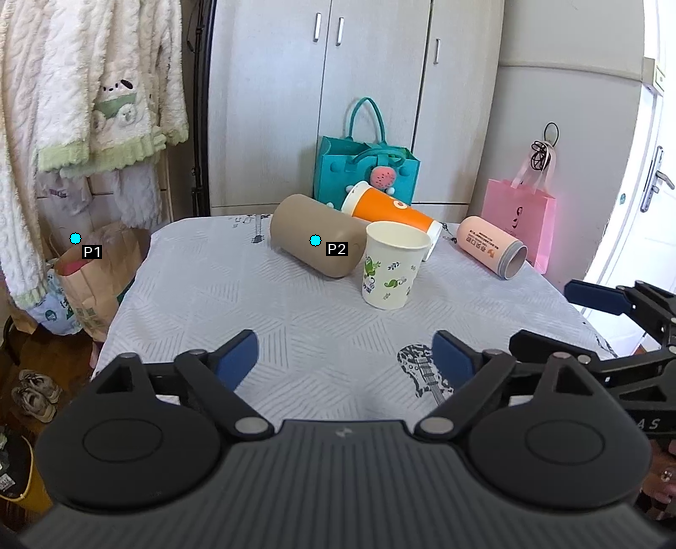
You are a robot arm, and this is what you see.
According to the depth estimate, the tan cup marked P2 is 14.1 inches from the camera.
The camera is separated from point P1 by 38.0 inches.
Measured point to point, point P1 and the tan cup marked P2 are 48.7 inches apart.
